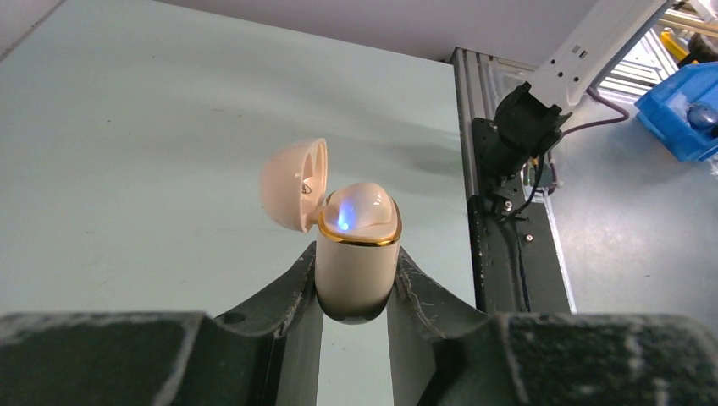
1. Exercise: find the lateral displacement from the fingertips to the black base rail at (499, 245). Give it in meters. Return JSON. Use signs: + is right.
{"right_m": 0.194}
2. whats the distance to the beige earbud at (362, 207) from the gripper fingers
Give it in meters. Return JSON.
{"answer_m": 0.058}
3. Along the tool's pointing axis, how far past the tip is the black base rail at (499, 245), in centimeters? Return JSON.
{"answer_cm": 19.8}
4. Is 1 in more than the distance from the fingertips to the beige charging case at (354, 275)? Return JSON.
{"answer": false}
